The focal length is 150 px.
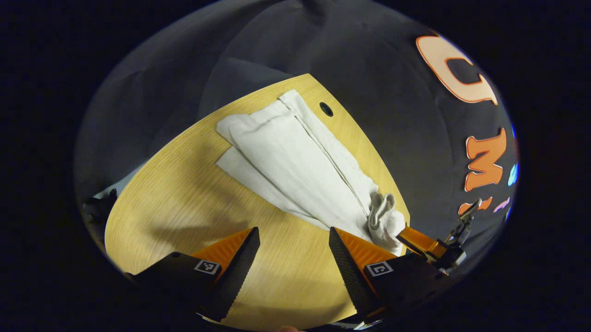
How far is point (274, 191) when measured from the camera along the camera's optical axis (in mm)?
151

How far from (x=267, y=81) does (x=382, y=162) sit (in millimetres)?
470

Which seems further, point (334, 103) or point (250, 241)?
point (334, 103)

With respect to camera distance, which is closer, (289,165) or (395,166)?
(289,165)

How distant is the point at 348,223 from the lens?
205 mm

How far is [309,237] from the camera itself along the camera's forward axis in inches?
6.32

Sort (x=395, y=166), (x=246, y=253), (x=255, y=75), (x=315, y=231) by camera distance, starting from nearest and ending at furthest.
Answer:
(x=246, y=253) → (x=315, y=231) → (x=255, y=75) → (x=395, y=166)

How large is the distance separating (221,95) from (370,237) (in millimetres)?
565

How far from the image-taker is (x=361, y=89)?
1.004ft

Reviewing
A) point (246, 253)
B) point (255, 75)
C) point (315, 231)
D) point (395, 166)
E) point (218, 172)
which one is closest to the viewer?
point (246, 253)

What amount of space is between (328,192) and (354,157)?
15.0 centimetres

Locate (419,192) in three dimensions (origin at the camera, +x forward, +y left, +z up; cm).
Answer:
(45.3, -52.0, -11.1)

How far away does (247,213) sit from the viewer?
128mm

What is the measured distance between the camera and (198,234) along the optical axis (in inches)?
3.66

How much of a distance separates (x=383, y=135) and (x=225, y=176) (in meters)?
0.434

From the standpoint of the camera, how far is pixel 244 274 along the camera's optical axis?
0.079m

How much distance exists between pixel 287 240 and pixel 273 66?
17.17 inches

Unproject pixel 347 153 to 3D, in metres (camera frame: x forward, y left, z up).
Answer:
(0.271, -0.101, 0.034)

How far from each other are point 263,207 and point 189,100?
18.29 inches

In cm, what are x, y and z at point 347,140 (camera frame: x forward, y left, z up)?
(31.5, -11.8, 7.2)

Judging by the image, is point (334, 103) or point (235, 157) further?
point (334, 103)

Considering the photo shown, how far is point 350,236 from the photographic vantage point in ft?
0.370

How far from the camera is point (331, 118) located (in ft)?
1.008
